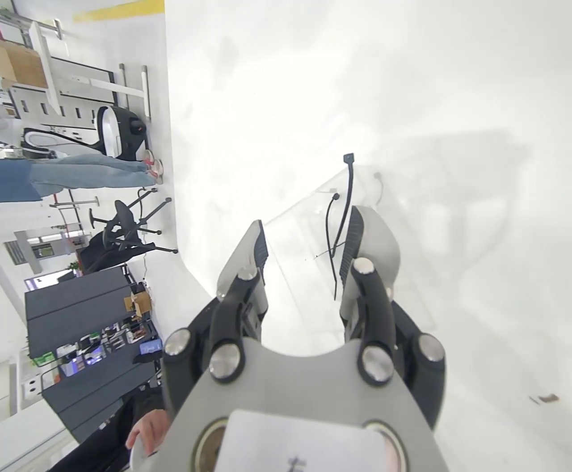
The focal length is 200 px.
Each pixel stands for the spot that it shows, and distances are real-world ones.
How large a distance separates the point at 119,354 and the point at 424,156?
632.3 centimetres

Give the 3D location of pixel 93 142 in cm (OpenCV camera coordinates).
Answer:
(-246.2, -91.1, 233.3)

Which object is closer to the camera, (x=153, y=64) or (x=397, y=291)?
(x=397, y=291)

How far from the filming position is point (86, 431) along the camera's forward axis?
3548 mm

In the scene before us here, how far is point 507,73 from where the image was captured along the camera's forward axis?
94 millimetres

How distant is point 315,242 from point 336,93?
12.1 cm

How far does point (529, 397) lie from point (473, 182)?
0.124m

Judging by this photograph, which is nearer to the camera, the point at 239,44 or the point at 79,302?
the point at 239,44

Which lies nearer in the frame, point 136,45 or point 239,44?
point 239,44

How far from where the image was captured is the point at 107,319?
4163 millimetres

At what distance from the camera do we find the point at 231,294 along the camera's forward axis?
0.254 ft

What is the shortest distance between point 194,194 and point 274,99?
216 millimetres

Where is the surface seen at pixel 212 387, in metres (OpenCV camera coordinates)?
(-0.025, 0.046, 0.055)

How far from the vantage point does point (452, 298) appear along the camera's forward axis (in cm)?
12.4

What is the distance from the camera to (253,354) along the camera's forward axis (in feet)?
0.202

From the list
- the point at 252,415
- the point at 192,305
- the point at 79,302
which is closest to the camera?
the point at 252,415

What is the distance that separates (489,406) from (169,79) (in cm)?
48.1

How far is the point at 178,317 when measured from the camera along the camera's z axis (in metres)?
3.015

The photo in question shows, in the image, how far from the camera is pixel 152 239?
283.7cm

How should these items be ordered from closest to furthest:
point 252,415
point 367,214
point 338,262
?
point 252,415
point 367,214
point 338,262

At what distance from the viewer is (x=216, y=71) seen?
22.6 centimetres

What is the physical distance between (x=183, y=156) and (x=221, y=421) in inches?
13.75

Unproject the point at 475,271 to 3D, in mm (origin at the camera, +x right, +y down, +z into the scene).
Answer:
(99, 29, 115)
